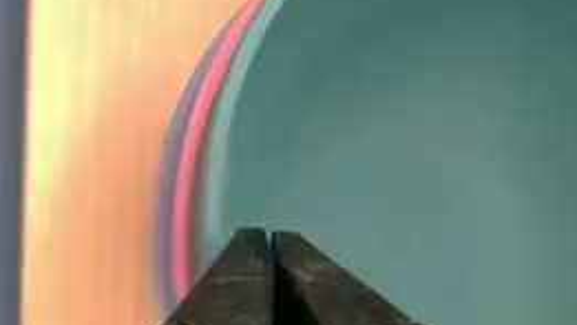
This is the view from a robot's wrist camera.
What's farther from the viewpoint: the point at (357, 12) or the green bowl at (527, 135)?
The green bowl at (527, 135) sits farther back.

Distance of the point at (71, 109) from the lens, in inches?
Roughly 8.6 in from the viewpoint.

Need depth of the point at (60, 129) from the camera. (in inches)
Roughly 8.5 in from the viewpoint.

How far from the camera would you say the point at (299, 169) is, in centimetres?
The depth is 18.3 cm.

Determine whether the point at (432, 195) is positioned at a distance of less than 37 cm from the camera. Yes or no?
Yes.

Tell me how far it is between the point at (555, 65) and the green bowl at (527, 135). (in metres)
Close to 0.020 m.

